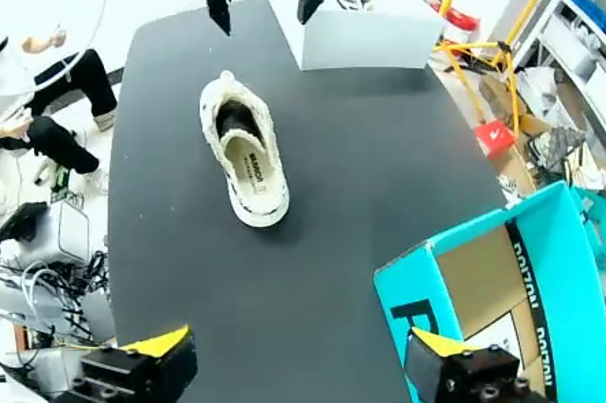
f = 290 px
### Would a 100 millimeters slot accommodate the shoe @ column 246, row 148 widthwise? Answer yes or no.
yes

